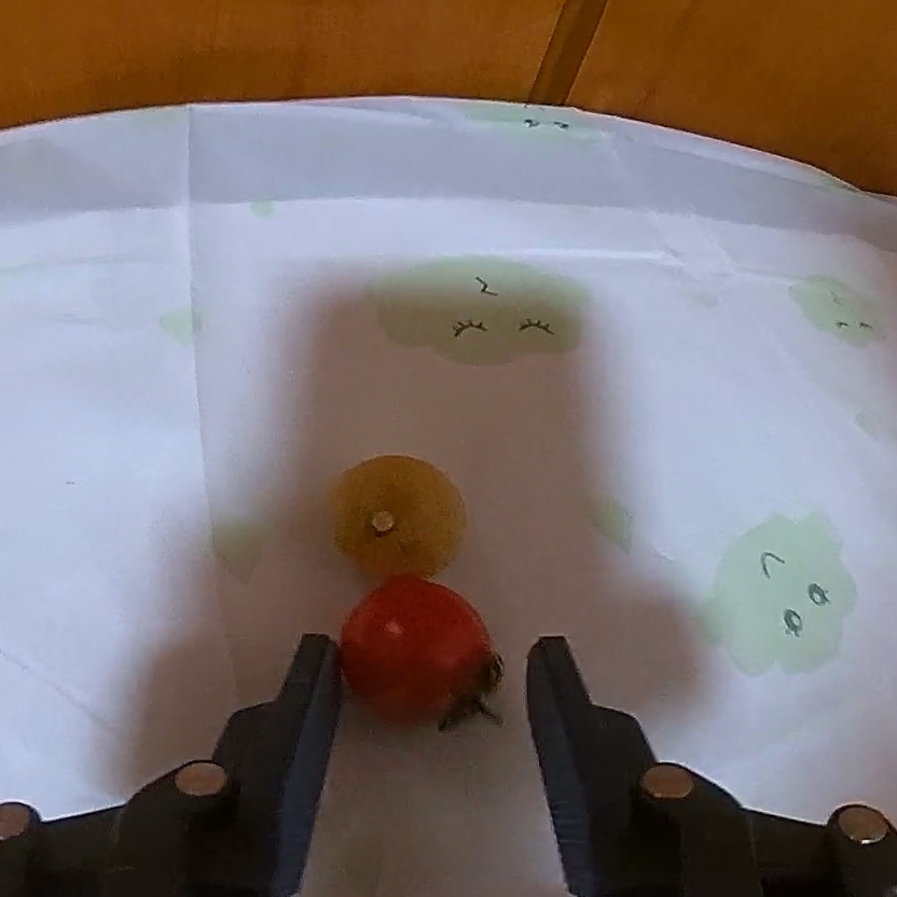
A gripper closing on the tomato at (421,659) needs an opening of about 2.9 cm.
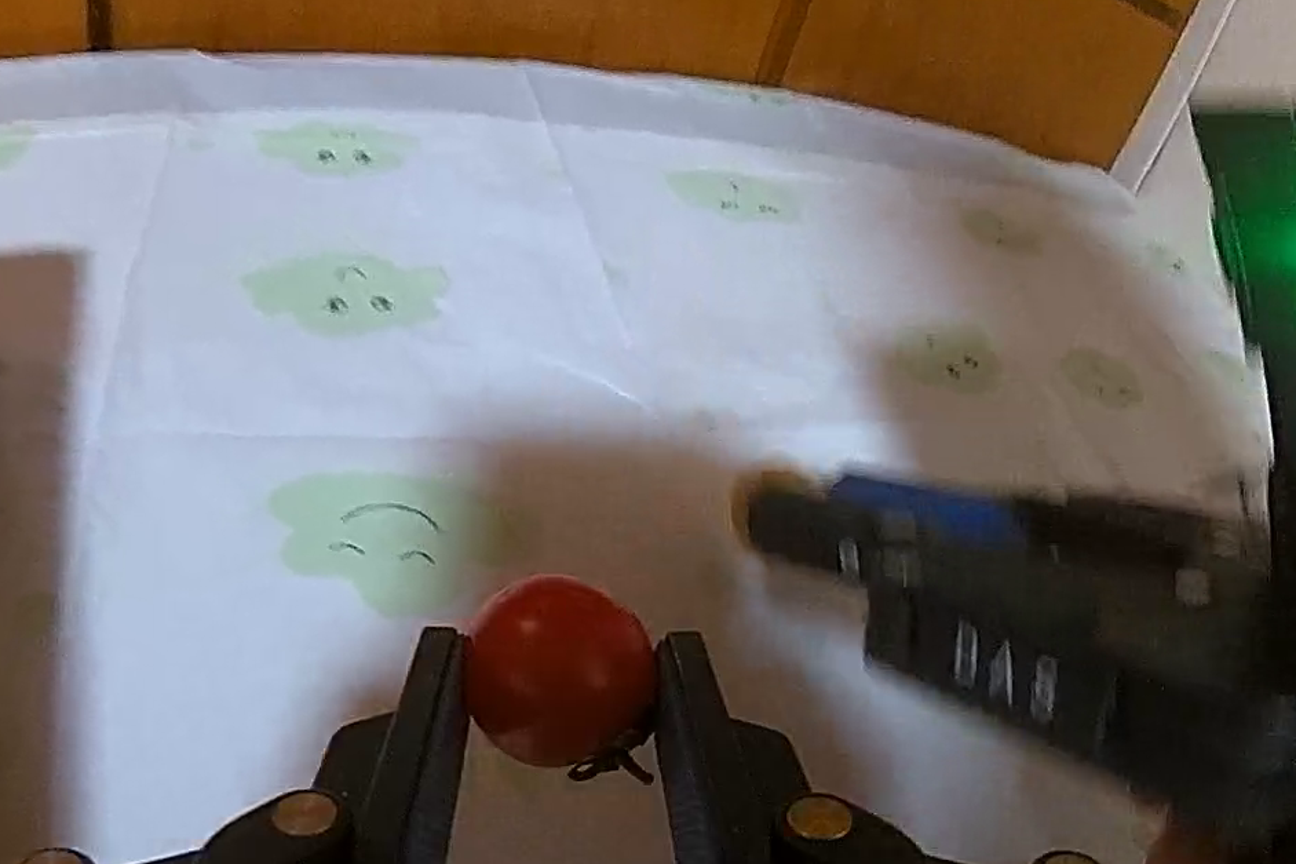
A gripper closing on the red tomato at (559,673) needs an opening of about 2.6 cm.
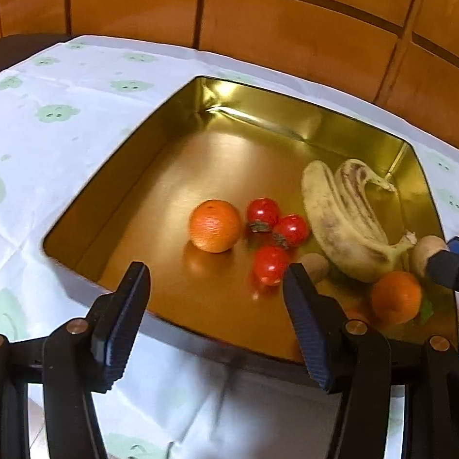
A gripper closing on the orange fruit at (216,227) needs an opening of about 3.9 cm.
